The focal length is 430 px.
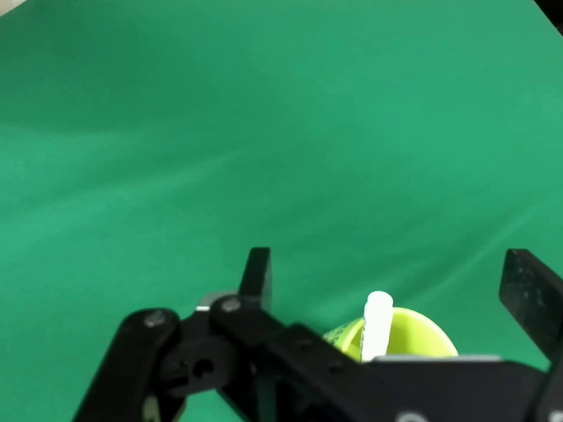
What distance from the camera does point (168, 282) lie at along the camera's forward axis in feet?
1.02

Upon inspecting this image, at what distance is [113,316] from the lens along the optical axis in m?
0.29

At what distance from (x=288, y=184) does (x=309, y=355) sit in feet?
0.98

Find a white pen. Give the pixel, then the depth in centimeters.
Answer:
(378, 320), 23.1 centimeters

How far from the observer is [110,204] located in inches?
12.67

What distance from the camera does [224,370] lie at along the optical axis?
0.12 meters

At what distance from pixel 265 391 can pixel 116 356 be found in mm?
34

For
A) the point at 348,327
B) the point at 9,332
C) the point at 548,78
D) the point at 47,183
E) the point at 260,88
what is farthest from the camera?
the point at 548,78

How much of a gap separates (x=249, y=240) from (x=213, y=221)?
0.03m

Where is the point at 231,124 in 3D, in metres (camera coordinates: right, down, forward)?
(-0.044, -0.077, 0.388)

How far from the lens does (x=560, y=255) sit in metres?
0.47

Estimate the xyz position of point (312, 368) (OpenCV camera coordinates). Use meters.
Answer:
(0.006, 0.031, 0.084)

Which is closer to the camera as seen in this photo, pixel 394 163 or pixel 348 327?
pixel 348 327

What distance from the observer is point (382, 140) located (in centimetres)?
44.3

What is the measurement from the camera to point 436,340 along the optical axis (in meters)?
0.26

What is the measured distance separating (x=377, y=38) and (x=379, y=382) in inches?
19.89

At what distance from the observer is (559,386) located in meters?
0.07

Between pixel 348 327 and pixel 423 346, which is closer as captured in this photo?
pixel 348 327
